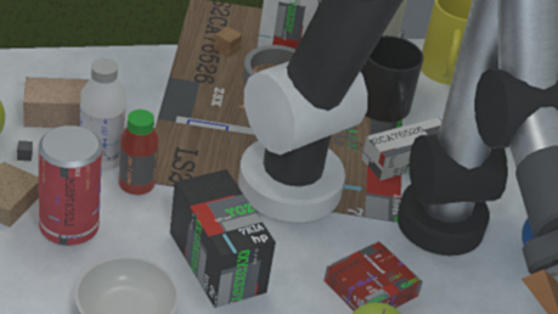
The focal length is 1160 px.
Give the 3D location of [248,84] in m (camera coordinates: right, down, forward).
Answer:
(-0.033, -0.080, 1.274)

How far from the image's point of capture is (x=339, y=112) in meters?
1.260

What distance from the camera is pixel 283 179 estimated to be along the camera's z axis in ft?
4.321

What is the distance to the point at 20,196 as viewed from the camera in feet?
4.148

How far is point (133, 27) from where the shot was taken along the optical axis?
1.966m

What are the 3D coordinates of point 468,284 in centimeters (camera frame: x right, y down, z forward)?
(20.9, 14.0, 129.0)

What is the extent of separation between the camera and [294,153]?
1.290 meters

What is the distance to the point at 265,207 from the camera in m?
1.318

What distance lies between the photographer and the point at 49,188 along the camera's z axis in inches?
47.23

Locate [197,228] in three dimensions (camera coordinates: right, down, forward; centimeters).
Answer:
(-8.5, 7.4, 120.6)

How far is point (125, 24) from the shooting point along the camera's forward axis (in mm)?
1959

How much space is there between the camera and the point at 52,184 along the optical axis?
1.193m

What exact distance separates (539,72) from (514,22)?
0.053m
